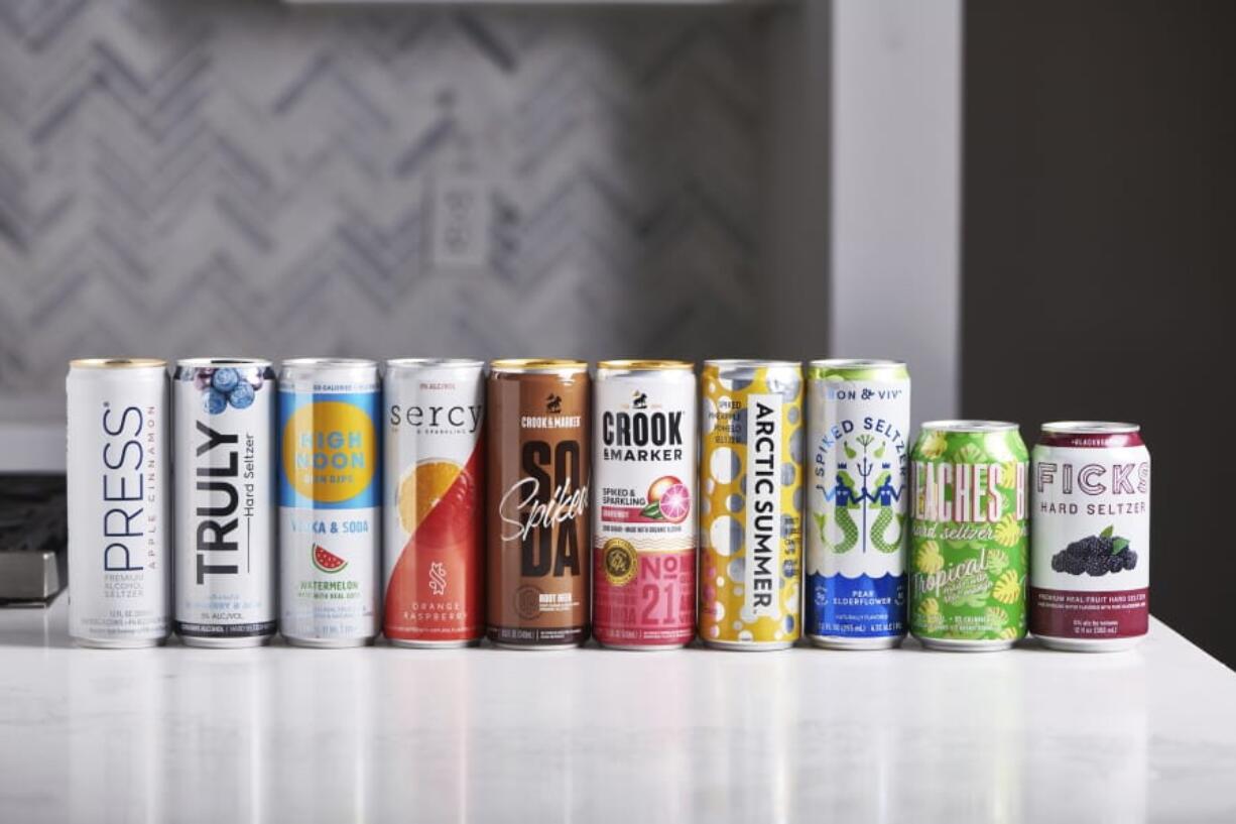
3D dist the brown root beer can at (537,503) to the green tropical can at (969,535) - 0.2 m
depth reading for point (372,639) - 1.3 m
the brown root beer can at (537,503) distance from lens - 1.3 m
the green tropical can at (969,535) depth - 1.3 m
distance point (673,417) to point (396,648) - 0.2 m
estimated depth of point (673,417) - 1.3 m
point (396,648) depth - 1.3 m
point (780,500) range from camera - 1.3 m
